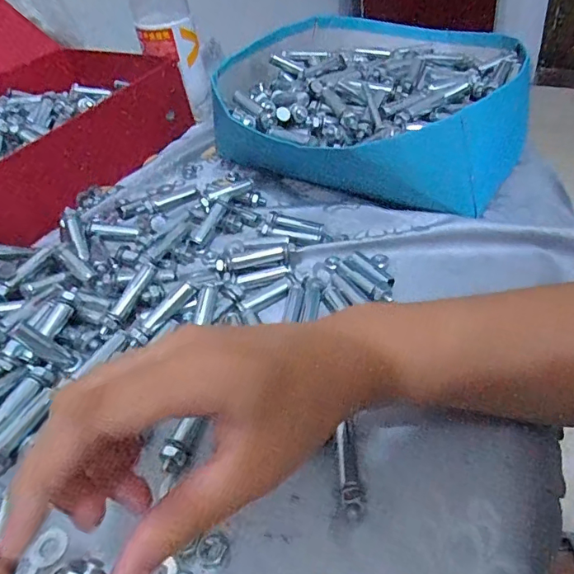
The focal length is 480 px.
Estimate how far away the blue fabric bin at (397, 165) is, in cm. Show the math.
Edges: (212, 94), (527, 130)
Actual size ≈ 32.4 cm
Apparent size = √((527 − 212)² + (130 − 94)²) = 317 px
Depth = focal length × actual size / apparent size = 480 × 32.4 / 317 = 49.1 cm
